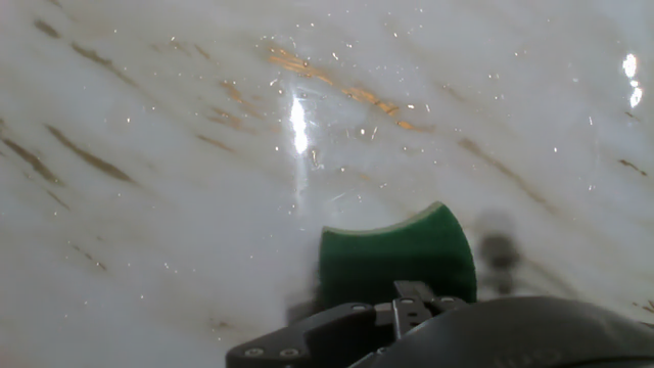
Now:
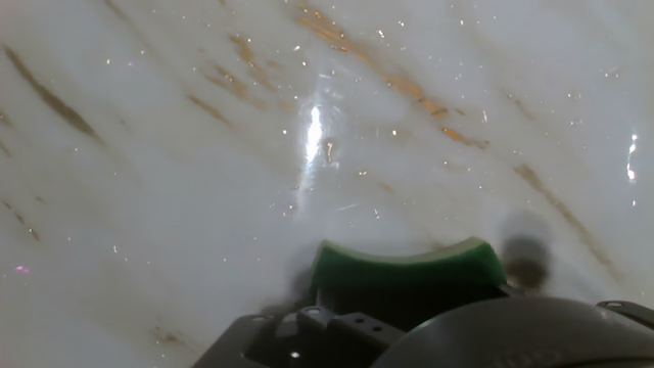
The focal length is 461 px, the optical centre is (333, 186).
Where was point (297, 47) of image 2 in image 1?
[273, 81]
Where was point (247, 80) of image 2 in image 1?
[239, 114]
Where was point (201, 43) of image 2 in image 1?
[198, 92]
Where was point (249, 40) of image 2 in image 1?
[234, 82]
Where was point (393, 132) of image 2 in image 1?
[362, 131]
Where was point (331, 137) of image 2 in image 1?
[313, 145]
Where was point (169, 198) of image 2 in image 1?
[198, 218]
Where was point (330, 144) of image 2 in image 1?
[314, 151]
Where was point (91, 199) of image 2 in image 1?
[139, 230]
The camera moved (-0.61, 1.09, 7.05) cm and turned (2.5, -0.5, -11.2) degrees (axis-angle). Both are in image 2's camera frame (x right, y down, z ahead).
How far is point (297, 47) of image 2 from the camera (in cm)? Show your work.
Same point in image 1: (273, 81)
Lens distortion: small
Without the rotation = (273, 81) rotated by (-2.5, 0.5, 11.2) degrees = (297, 93)
Parallax in y = 93 - 47 = 46 px
Pixels from centre = 93 - 186 = -93 px
Depth = (focal length × move down - pixels from centre × move ahead) / parallax = (461 × 1.09 - (-93) × 7.05) / 46 = (502.49 - (-655.65)) / 46 = 1158.14 / 46 = 25.2 cm
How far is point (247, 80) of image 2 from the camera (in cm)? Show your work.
Same point in image 1: (239, 114)
Lens distortion: small
Without the rotation = (239, 114) rotated by (-2.5, 0.5, 11.2) degrees = (257, 118)
Parallax in y = 118 - 80 = 38 px
Pixels from centre = 118 - 186 = -68 px
Depth = (focal length × move down - pixels from centre × move ahead) / parallax = (461 × 1.09 - (-68) × 7.05) / 38 = (502.49 - (-479.4)) / 38 = 981.89 / 38 = 25.8 cm
